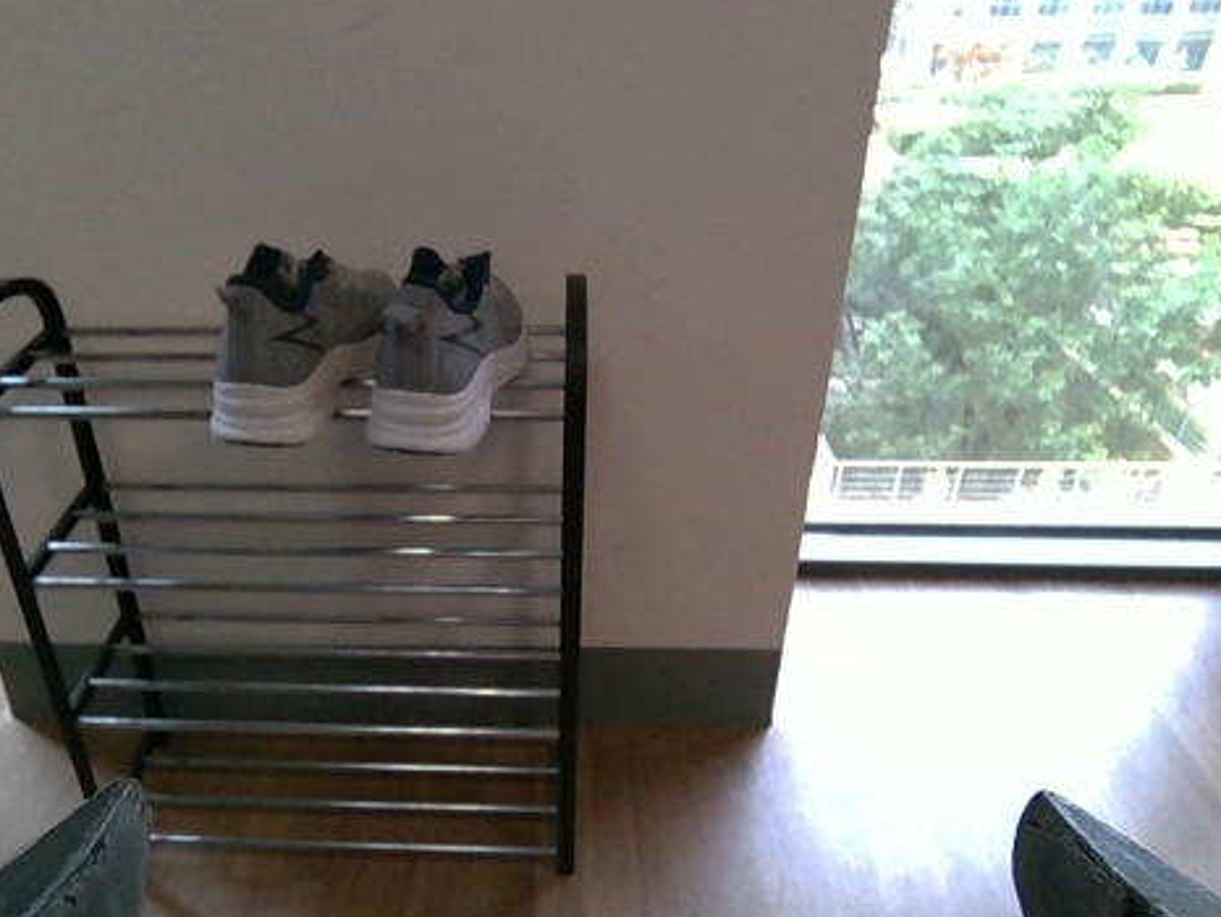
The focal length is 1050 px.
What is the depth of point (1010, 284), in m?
1.360
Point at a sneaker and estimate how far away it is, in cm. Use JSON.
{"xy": [454, 347], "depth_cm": 76.7}
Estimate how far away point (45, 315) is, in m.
0.873
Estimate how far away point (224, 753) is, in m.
1.166
